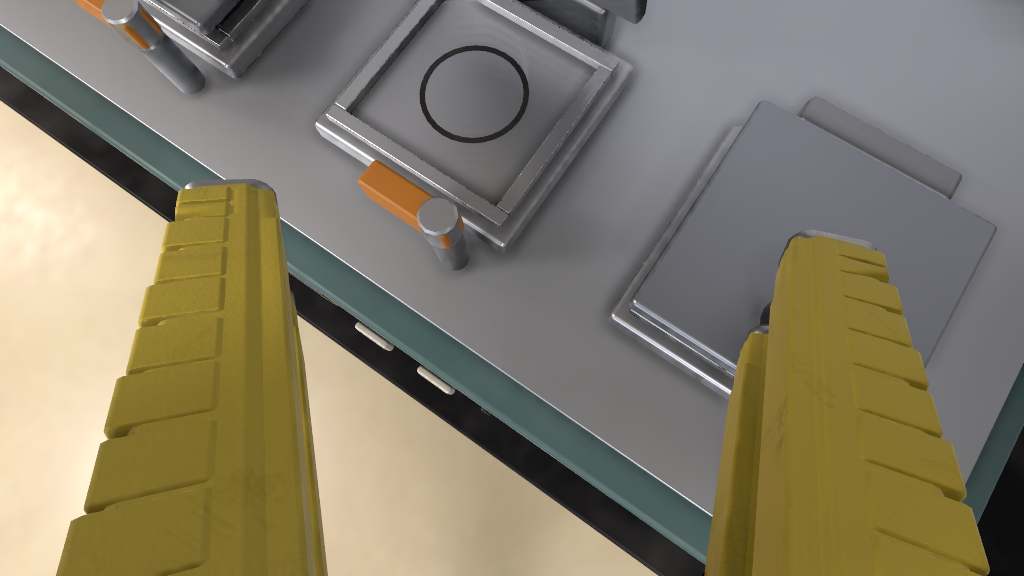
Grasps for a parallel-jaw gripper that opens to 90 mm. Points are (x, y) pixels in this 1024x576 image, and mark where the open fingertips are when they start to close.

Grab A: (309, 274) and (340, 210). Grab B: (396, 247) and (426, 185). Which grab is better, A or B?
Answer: B

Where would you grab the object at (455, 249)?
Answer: [[395, 251], [446, 191]]

